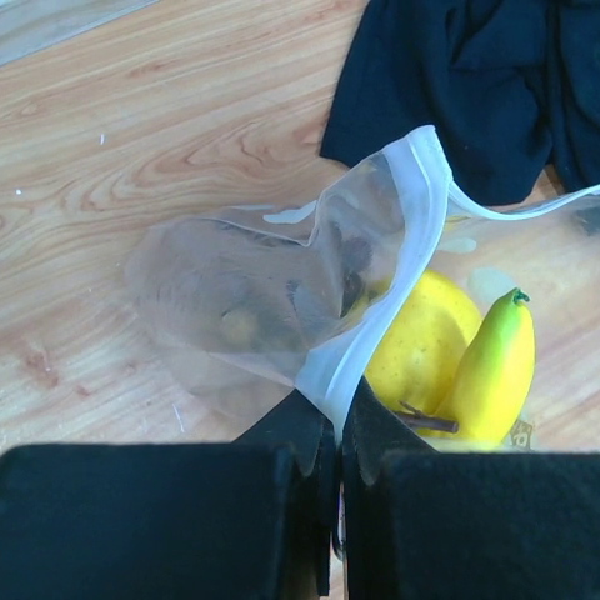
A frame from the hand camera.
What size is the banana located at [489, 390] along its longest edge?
5.8 centimeters
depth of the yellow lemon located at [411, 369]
20.5 centimeters
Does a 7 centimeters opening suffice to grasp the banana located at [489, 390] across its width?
yep
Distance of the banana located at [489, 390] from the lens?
18.9 centimeters
